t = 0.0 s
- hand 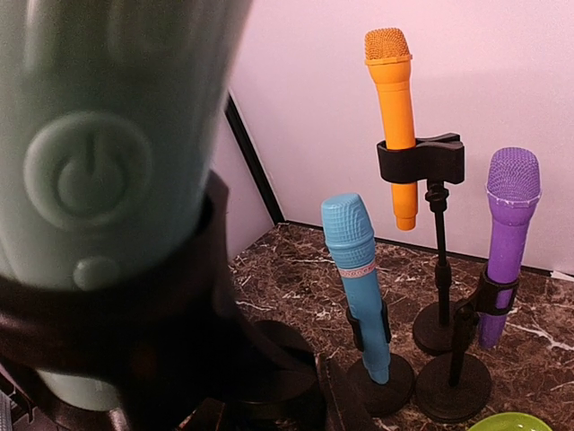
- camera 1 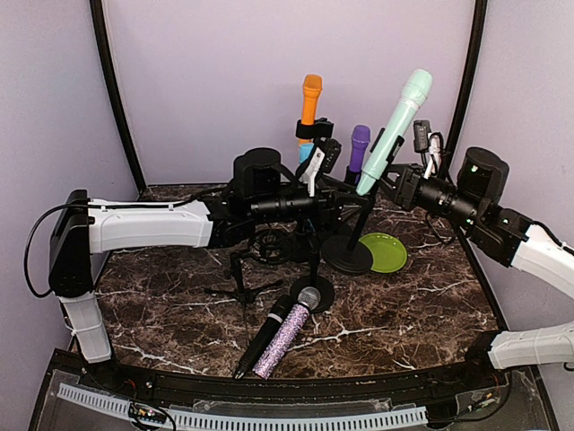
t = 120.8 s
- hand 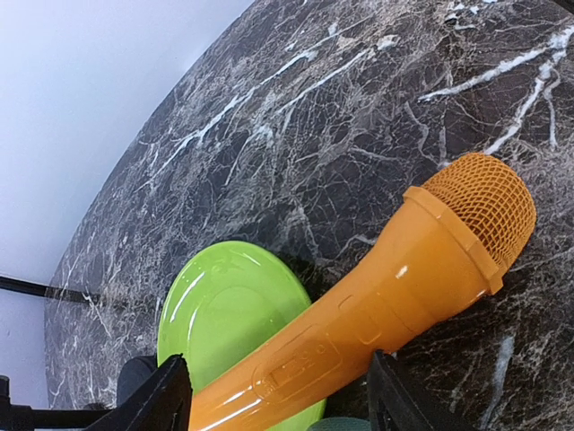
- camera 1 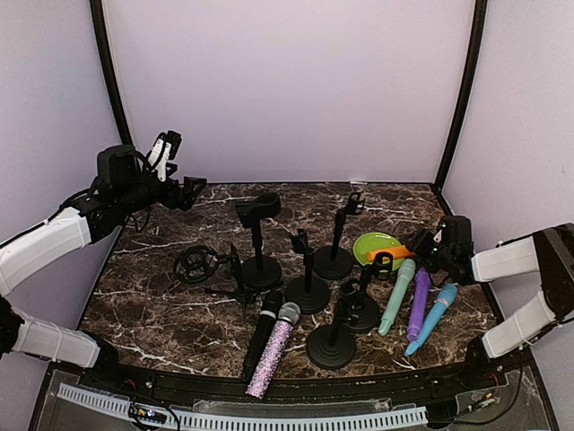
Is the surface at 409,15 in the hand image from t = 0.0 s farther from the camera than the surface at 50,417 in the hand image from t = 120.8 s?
yes
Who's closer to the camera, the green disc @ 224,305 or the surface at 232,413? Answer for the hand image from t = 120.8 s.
the surface at 232,413
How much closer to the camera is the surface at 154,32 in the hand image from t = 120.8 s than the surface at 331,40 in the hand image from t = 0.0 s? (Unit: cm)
20.3 centimeters
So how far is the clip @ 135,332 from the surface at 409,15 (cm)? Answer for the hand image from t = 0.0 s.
55.0 centimeters
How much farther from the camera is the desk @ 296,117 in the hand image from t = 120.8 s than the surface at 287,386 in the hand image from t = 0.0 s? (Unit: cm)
14.1 centimeters
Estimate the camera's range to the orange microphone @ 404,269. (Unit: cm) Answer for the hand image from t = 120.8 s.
9.2 centimeters
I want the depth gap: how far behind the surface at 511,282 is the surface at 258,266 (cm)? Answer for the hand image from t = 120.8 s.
7.6 centimeters
